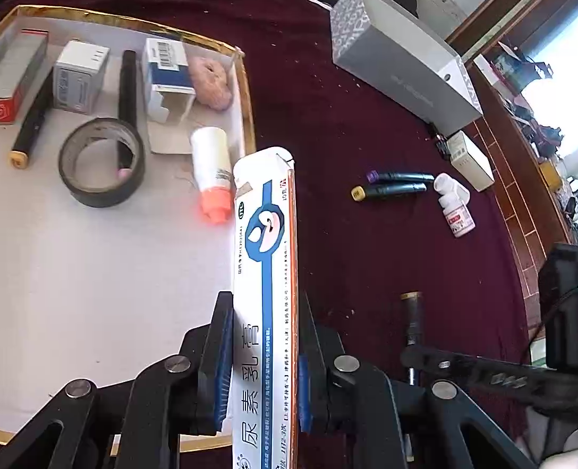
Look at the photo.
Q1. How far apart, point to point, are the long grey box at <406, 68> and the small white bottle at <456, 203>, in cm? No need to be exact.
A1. approximately 22 centimetres

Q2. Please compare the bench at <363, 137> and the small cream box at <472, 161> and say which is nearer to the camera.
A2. the bench

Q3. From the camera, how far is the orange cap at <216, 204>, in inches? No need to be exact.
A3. approximately 8 inches

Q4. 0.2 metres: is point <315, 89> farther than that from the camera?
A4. yes

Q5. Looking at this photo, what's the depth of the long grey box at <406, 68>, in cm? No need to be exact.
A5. approximately 43 centimetres

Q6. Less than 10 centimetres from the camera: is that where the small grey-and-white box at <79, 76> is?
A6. no

